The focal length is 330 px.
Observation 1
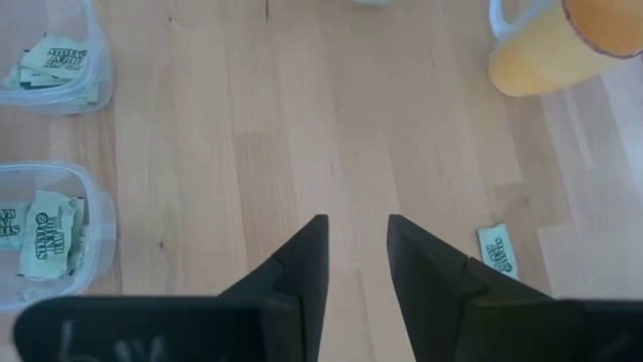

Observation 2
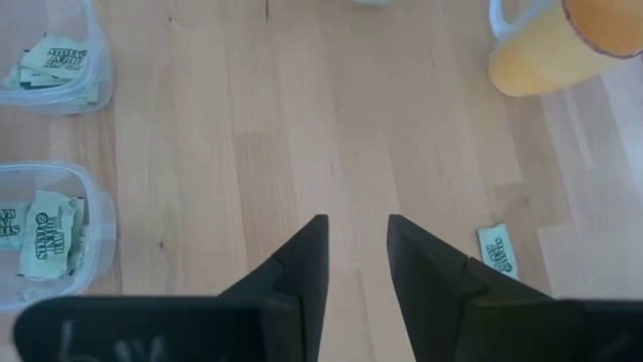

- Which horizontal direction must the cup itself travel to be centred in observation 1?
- left
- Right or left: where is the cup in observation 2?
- right
